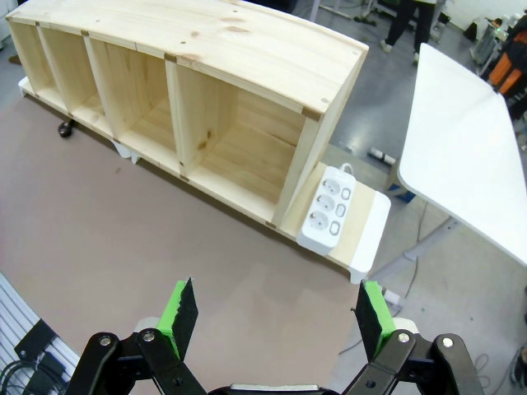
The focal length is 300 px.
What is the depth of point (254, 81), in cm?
31.4
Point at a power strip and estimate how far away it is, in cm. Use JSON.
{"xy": [327, 208], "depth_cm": 54.3}
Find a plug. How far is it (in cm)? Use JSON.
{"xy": [63, 128], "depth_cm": 63.4}
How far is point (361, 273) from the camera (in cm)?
53.6
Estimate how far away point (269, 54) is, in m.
0.344
